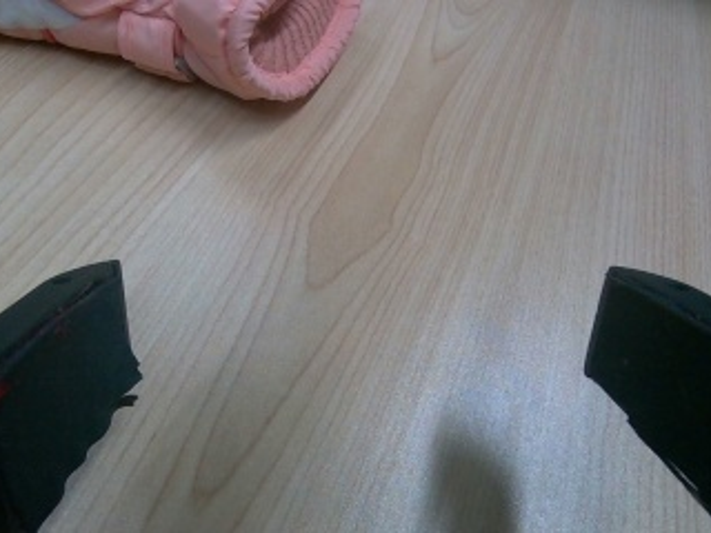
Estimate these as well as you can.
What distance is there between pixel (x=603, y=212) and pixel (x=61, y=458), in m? 0.167
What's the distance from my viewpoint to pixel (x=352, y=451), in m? 0.109
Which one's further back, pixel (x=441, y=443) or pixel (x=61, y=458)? pixel (x=441, y=443)
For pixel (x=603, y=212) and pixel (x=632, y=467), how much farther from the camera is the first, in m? 0.050
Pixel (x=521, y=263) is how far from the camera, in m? 0.150
